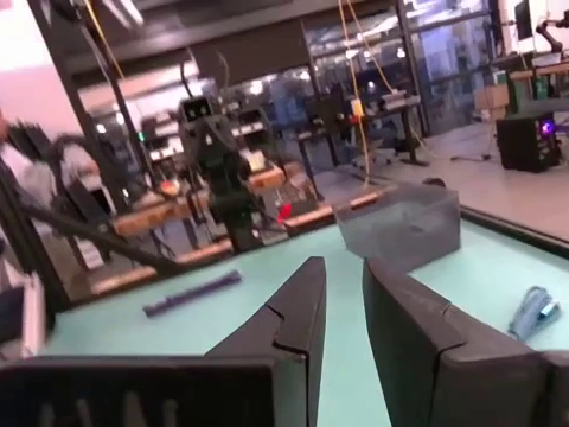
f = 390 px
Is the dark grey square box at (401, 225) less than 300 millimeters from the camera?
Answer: no
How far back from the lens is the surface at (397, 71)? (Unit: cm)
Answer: It's roughly 447.1 centimeters from the lens.
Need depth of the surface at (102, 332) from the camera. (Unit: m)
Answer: 0.634 meters.
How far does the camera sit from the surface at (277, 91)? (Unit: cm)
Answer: 425.4 centimeters, roughly.
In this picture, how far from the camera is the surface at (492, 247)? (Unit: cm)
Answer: Depth: 50.9 centimeters.
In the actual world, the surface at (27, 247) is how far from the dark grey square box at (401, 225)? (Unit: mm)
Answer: I get 639 millimeters.
